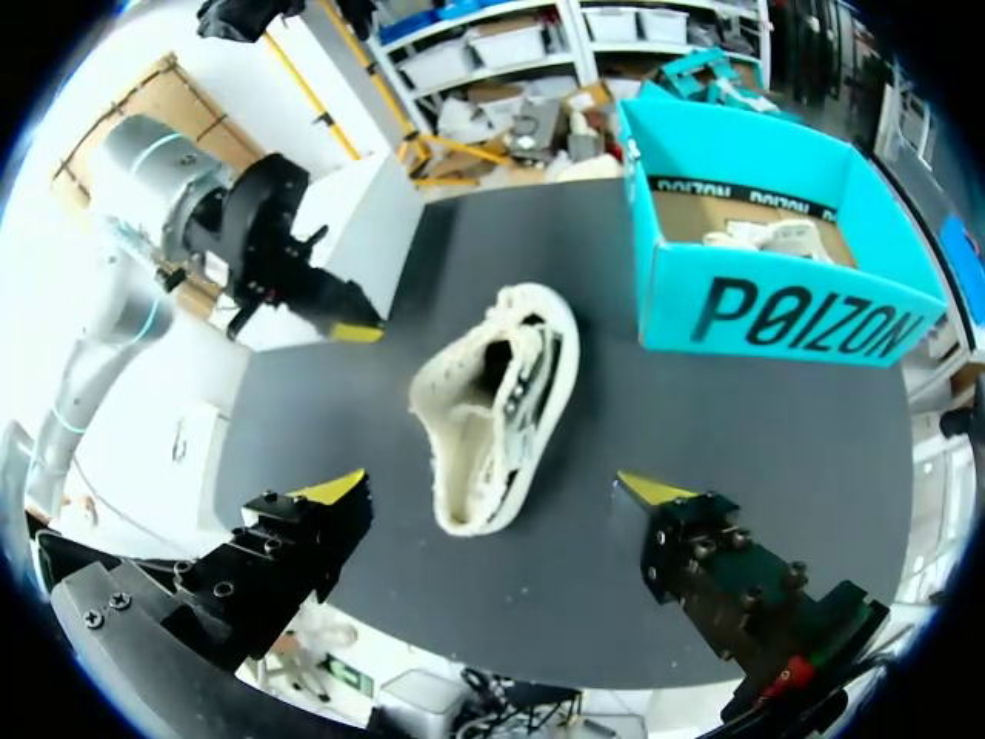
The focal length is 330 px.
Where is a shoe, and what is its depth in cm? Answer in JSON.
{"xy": [500, 401], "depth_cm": 23.8}
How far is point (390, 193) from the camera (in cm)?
46.1
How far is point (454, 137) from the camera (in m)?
1.981
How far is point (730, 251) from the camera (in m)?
0.169
